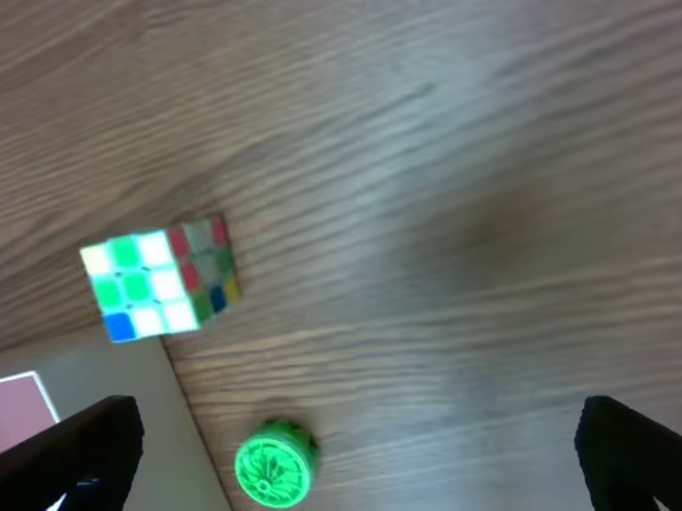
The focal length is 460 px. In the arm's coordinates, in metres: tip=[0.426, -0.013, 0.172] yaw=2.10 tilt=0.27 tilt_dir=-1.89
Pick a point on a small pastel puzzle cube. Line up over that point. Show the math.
Small pastel puzzle cube: pixel (162, 274)
Spot straight below the gripper: (411, 246)
Error right in the image ≈ -0.125 m
Error up in the image ≈ -0.010 m
Image right, in the arm's axes = (cos(yaw), sin(yaw)) = (cos(2.10), sin(2.10)) = (-0.505, 0.863)
Image up, in the arm's axes = (-sin(yaw), cos(yaw)) = (-0.863, -0.505)
Move = error right × image right + error up × image up = -0.125 × (-0.505, 0.863) + (-0.010) × (-0.863, -0.505) = (0.072, -0.103) m
New position = tip + move = (0.426, -0.013) + (0.072, -0.103) = (0.498, -0.116) m
Distance to move = √(0.072² + (-0.103)²) = 0.126 m
Lined up to begin with (within 0.02 m)? 0.126 ≥ 0.02, so no
